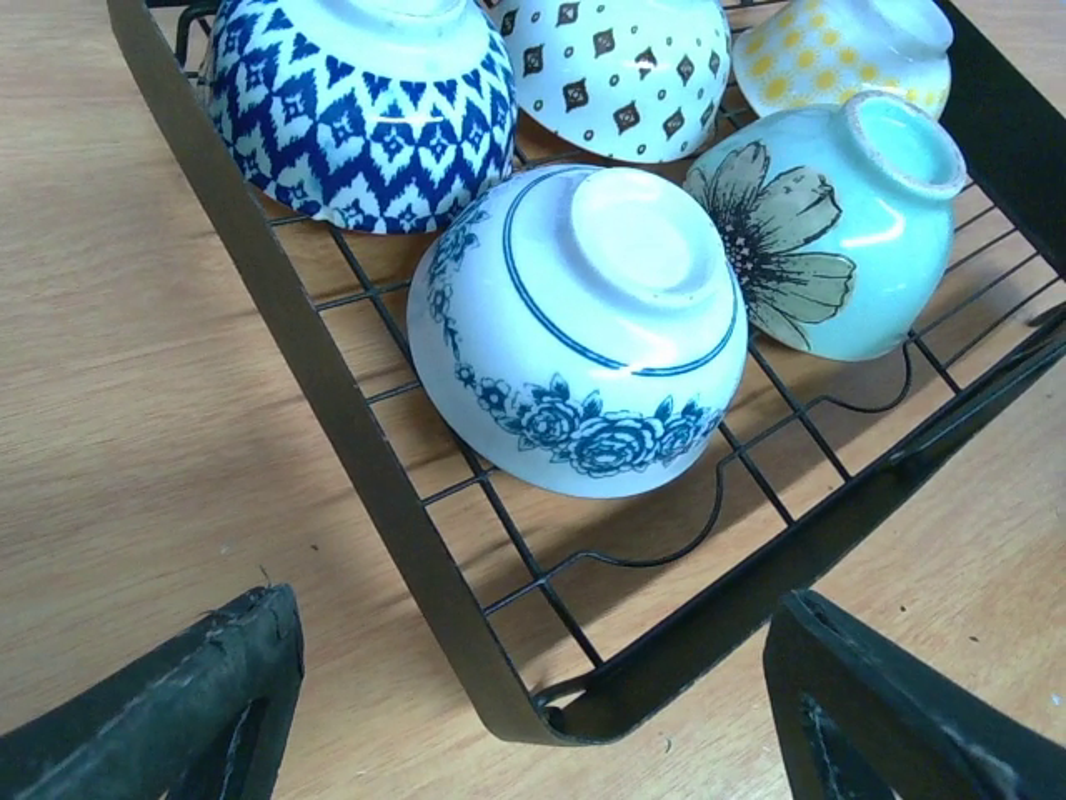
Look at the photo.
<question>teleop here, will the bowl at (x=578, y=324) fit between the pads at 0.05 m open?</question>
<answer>Nope</answer>
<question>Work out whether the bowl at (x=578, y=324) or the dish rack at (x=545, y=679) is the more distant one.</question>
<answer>The dish rack, I'd say.</answer>
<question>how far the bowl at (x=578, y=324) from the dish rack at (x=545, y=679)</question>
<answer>About 11.1 cm, straight-line.</answer>
